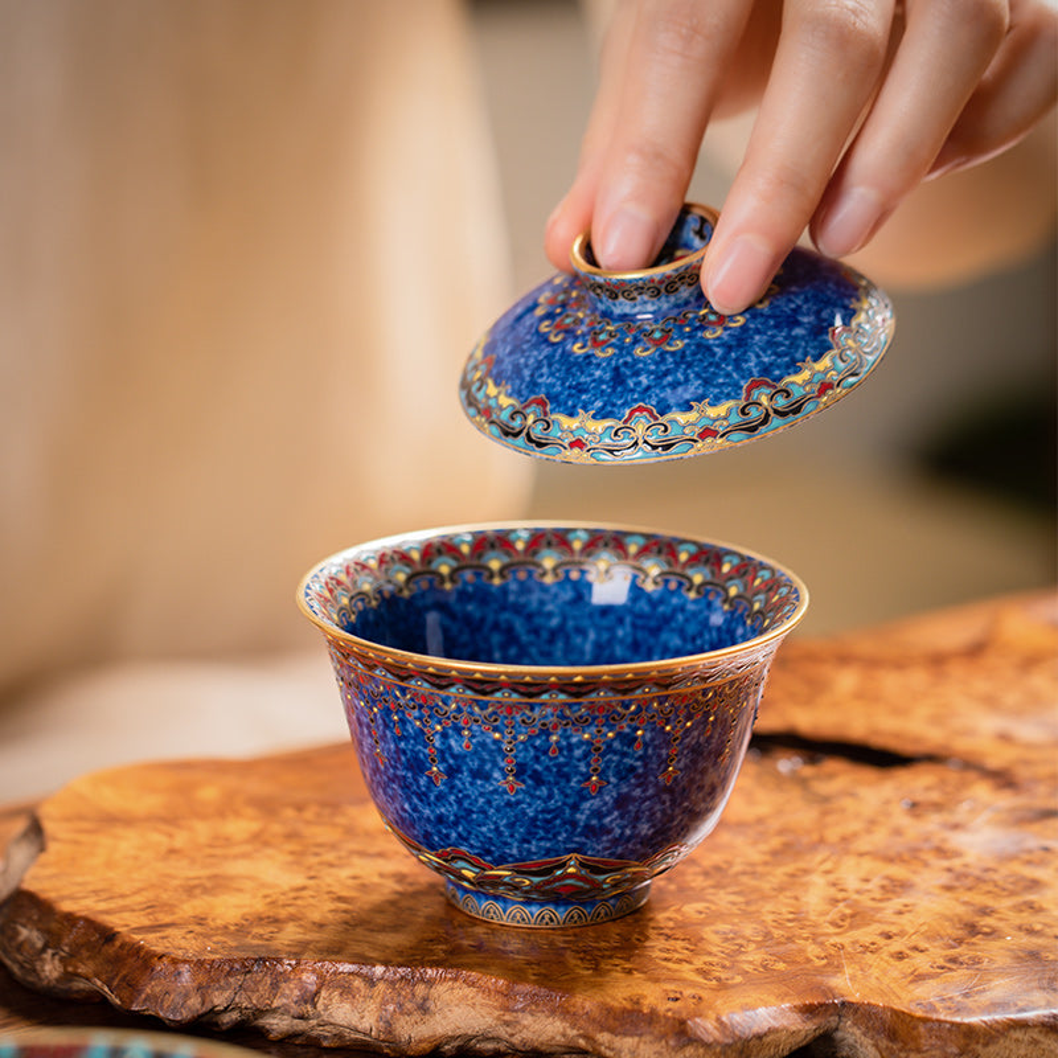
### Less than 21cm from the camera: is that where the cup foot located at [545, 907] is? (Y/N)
N.

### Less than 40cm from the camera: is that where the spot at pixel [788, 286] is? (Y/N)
Y.

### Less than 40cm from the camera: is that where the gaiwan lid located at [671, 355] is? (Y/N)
Y.

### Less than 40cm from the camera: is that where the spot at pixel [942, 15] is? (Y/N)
Y.

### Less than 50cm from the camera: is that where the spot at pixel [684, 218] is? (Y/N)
Y.

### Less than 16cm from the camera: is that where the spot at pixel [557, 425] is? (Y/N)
N.

